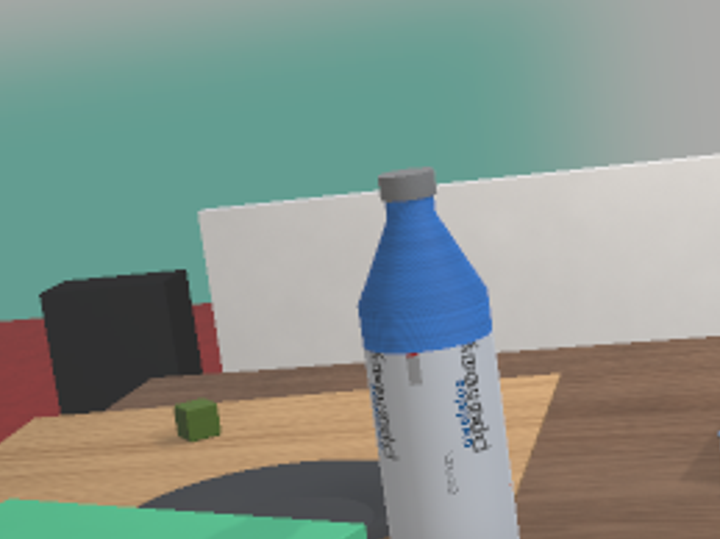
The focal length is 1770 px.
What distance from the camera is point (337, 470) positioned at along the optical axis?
3.792ft

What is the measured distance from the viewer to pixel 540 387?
4.431 feet

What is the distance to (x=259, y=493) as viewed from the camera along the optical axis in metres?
1.146

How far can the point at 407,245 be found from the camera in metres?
0.923
